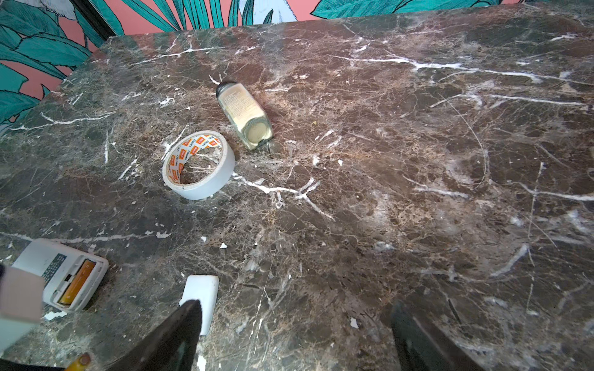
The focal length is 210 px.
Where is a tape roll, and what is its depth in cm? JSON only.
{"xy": [199, 141], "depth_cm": 29.9}
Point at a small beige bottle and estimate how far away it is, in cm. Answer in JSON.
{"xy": [246, 115], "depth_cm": 26.0}
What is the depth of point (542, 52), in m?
0.270
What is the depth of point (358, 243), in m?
0.205
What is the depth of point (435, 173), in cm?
22.3
